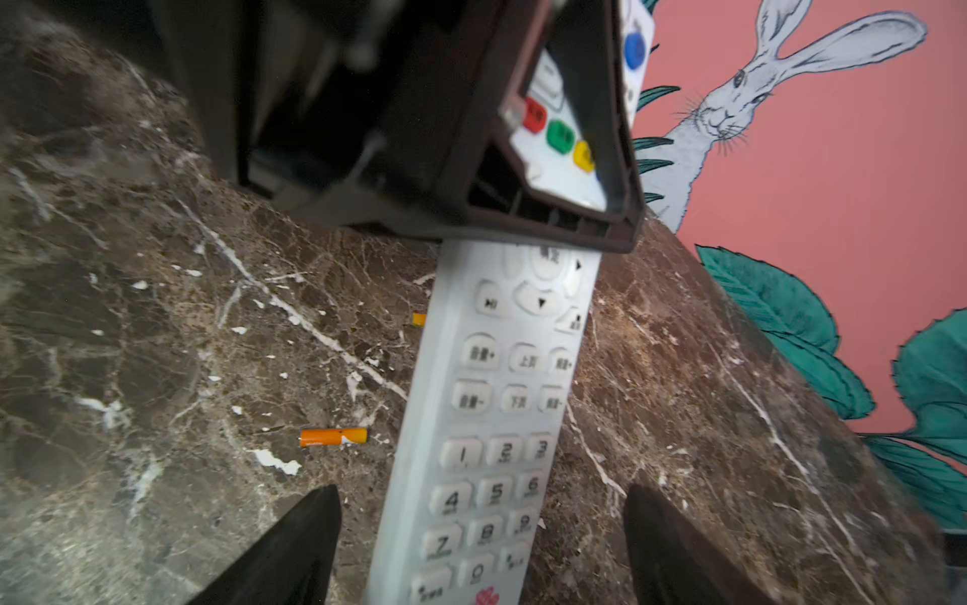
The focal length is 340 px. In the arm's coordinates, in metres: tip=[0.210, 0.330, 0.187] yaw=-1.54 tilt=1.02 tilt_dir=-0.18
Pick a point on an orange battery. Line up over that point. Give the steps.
Orange battery: at (320, 435)
Spot straight below the gripper: (475, 507)
Offset right in the picture ≈ -0.059 m
Offset up in the picture ≈ 0.046 m
Picture right, in the arm's axes = (cos(yaw), sin(yaw)) = (cos(-1.54), sin(-1.54)) = (0.031, -1.000)
Picture up, in the arm's axes = (-sin(yaw), cos(yaw)) = (1.000, 0.031)
Move = offset right × picture right + offset up × picture up = -0.059 × (0.031, -1.000) + 0.046 × (1.000, 0.031) = (0.044, 0.060) m
Goal = tip + move = (0.210, 0.330) + (0.044, 0.060) = (0.254, 0.390) m
Length of the move = √(0.044² + 0.060²) = 0.074 m
Already lined up (within 0.02 m)? 0.074 ≥ 0.02, so no
